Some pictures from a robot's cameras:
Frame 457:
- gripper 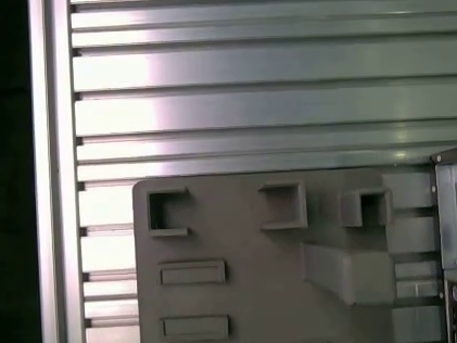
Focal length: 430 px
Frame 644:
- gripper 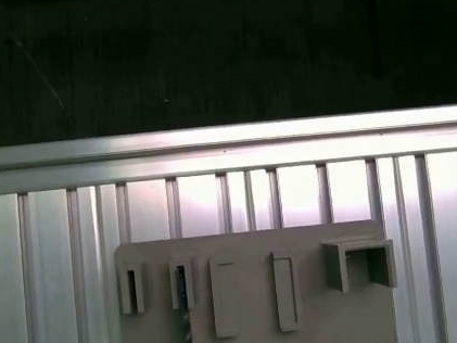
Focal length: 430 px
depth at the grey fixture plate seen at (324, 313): 32.2 cm
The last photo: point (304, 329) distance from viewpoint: 31.9 cm
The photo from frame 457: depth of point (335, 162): 38.4 cm
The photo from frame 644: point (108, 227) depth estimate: 33.2 cm
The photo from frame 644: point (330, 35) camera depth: 119.1 cm
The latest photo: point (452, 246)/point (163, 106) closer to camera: point (452, 246)
